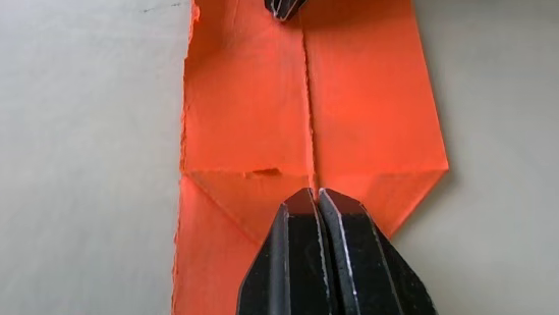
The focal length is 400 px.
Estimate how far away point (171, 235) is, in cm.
10.1
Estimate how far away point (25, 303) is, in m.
0.096
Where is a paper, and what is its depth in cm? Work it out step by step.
Pixel: (318, 100)
Opposite edges: (182, 179), (425, 194)
Apparent span = √((425 - 182)² + (194 - 179)²) = 243 px
Actual span ≈ 6.5 cm
Depth = focal length · actual span / apparent span = 400 · 6.5 / 243 = 10.7 cm
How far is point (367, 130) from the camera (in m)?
0.114
